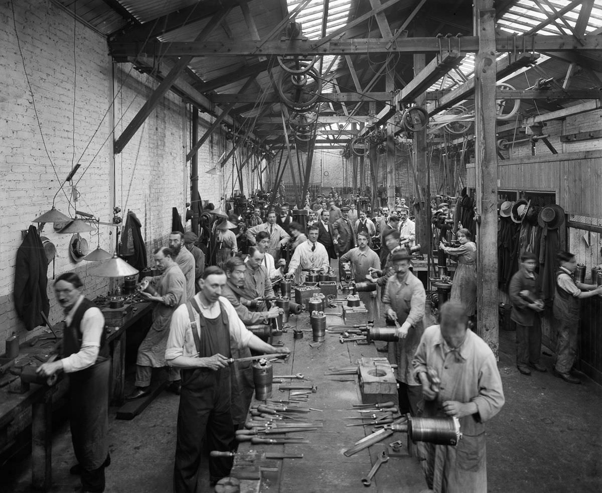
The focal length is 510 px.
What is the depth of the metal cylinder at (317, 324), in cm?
560.5
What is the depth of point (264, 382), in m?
4.207
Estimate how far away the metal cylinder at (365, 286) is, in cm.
670.7
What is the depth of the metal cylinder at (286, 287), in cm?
688.7
